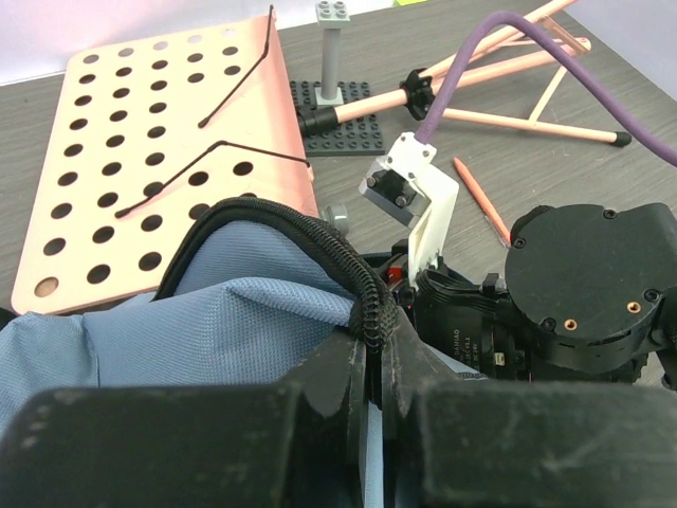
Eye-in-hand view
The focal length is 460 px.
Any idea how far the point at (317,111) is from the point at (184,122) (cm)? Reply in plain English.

A string stretched from the point at (317,111) to the point at (184,122) would measure 14.6 cm.

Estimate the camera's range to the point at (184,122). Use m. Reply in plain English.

Measured from the camera, the point at (184,122) is 0.499 m away.

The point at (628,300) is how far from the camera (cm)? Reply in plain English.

The point at (628,300) is at a depth of 14.9 cm.

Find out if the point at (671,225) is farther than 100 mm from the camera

Yes.

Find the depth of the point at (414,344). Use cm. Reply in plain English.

The camera sees the point at (414,344) at a depth of 10.2 cm.

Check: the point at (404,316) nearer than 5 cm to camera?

No.

